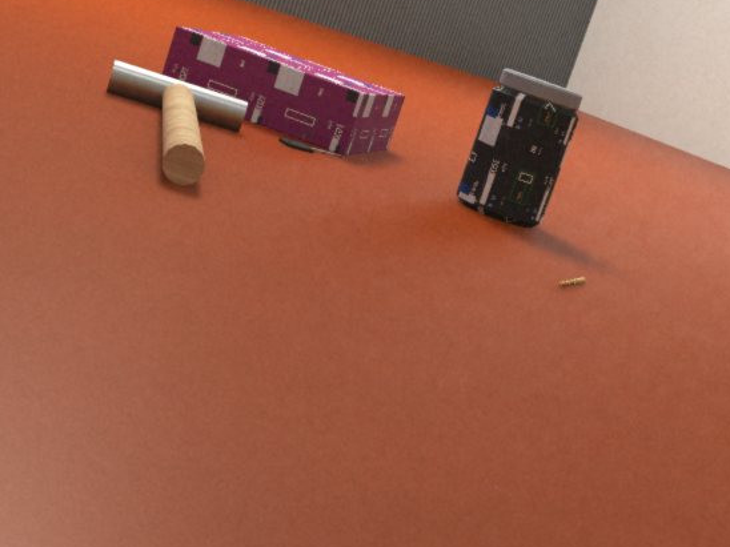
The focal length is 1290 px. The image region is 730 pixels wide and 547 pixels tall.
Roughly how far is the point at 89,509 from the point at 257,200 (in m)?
0.495

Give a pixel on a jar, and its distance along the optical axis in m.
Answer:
[518,149], 1.072 m

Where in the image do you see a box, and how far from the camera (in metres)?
[287, 91], 1.171 metres

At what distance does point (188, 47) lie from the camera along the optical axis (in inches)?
46.80

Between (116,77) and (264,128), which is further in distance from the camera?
(264,128)

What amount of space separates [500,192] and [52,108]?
378 mm

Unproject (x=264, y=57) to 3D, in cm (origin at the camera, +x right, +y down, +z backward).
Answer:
(-9.1, -19.5, -117.3)

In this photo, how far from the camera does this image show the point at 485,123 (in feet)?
3.588

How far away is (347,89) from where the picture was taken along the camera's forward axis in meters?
1.157

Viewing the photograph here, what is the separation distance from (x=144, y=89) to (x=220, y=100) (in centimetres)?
6.1

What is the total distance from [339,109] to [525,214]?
0.201 m

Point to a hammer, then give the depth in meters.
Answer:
[179, 116], 0.876 meters

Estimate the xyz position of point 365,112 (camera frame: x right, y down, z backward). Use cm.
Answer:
(0.1, -14.8, -118.4)

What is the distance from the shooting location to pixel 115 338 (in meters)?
0.462

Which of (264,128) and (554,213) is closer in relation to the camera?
(264,128)

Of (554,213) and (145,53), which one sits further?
(145,53)

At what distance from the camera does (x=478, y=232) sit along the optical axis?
3.242ft

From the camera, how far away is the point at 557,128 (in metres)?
1.073

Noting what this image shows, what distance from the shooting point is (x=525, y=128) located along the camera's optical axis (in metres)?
1.069

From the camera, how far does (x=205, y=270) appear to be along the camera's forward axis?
0.597 m
